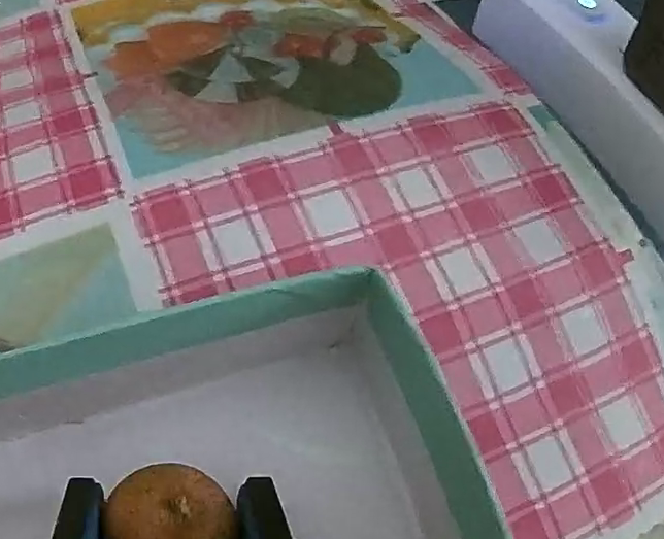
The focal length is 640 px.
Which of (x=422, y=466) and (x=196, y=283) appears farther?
(x=196, y=283)

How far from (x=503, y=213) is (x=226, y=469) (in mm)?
99

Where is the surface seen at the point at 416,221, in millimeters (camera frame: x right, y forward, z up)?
(22, 164, 13)

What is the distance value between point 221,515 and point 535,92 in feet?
0.583

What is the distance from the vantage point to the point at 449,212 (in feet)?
0.547

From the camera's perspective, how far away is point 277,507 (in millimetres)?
101

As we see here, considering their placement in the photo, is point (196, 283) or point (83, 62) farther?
point (83, 62)

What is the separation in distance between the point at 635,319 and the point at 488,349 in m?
0.047

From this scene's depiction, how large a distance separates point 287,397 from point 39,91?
5.03 inches

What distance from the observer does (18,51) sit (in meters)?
0.200

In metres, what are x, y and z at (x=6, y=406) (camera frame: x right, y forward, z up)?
(-0.066, 0.116, -0.028)

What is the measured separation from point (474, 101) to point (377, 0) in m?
0.072

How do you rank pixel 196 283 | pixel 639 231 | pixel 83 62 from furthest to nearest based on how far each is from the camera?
pixel 83 62, pixel 639 231, pixel 196 283

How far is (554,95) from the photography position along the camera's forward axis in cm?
20.5

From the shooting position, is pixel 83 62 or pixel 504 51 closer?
pixel 83 62

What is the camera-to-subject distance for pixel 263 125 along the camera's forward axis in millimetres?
175

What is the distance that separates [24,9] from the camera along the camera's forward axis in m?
0.218

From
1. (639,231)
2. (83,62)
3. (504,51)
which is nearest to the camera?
(639,231)

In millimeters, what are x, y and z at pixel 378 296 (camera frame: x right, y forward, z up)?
(9, 125, -5)

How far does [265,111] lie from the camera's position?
179mm

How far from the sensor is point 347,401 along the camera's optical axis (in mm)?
137

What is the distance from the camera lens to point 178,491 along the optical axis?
0.102 m

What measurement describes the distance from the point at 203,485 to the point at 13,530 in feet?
0.152
